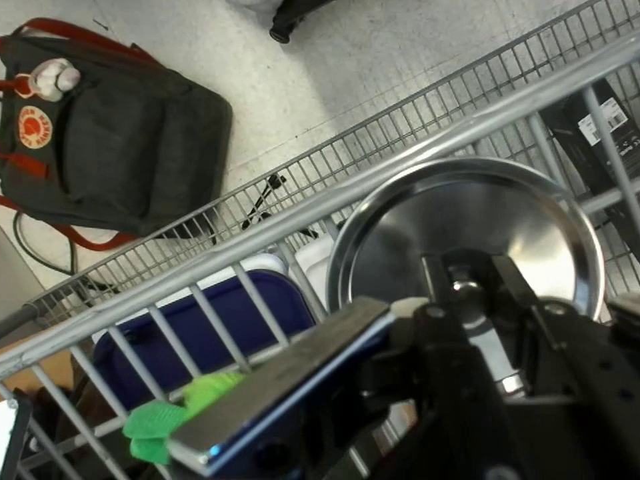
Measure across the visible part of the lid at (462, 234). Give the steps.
Real size ≈ 8.7 cm
Edge pixels: (340, 231), (597, 238)
Apparent size = √((597 − 340)² + (238 − 231)²) = 257 px
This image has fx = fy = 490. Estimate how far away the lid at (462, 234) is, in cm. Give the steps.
Distance from the camera = focal length × real size ÷ apparent size = 490 × 8.7 ÷ 257 = 16.6 cm
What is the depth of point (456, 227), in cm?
17.3
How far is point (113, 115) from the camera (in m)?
0.734
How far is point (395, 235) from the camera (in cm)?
17.5
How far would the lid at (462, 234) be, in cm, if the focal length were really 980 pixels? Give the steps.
Distance from the camera = focal length × real size ÷ apparent size = 980 × 8.7 ÷ 257 = 33.2 cm
